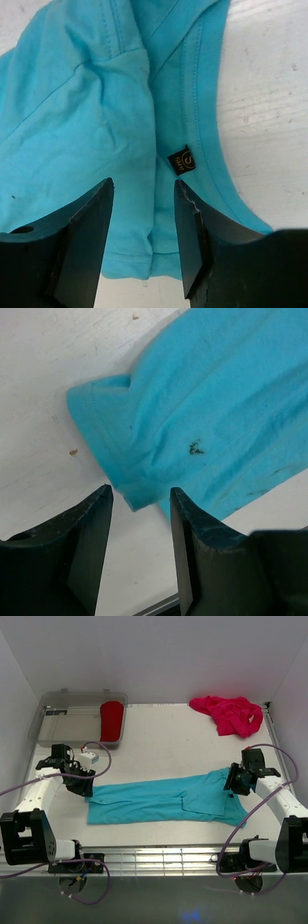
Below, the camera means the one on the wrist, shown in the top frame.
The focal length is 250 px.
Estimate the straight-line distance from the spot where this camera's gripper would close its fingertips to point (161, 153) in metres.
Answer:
0.042

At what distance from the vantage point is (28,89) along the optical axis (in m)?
0.175

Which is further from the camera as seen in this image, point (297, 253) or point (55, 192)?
point (55, 192)

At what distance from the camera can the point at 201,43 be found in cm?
15.0

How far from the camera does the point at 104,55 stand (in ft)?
0.453

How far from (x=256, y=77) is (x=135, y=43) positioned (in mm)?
77

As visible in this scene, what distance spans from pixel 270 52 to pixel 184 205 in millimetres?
108

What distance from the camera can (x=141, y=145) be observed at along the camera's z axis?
16.8 cm

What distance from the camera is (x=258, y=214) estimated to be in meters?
0.193

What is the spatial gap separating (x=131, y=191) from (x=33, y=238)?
0.428 feet

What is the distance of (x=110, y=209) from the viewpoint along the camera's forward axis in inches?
5.60

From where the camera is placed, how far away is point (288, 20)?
139mm

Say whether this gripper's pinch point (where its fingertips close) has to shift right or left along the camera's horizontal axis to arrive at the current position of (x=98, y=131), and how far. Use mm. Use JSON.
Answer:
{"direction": "left", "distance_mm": 30}

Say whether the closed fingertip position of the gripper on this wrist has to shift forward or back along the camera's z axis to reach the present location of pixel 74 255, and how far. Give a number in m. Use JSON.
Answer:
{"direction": "back", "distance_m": 0.072}

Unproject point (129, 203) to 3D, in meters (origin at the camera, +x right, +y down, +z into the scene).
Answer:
(-0.019, 0.039, 0.195)

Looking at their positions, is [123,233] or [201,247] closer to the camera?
[201,247]

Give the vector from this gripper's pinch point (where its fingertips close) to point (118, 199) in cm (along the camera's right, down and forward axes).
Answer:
(-2.1, 1.6, 4.6)

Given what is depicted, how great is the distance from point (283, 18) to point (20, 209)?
0.765ft

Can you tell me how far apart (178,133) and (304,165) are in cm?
8.8

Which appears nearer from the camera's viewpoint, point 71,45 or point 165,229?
point 71,45

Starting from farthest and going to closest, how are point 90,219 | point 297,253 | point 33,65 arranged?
1. point 33,65
2. point 90,219
3. point 297,253

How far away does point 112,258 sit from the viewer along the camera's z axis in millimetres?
216

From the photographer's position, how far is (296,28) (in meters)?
0.140

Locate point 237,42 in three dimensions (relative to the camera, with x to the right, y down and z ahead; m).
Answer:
(0.049, -0.066, 0.149)

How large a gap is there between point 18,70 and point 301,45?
0.179 m

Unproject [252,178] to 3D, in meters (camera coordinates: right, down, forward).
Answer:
(0.071, 0.018, 0.182)

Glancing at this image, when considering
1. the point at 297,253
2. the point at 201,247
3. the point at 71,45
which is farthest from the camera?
the point at 71,45
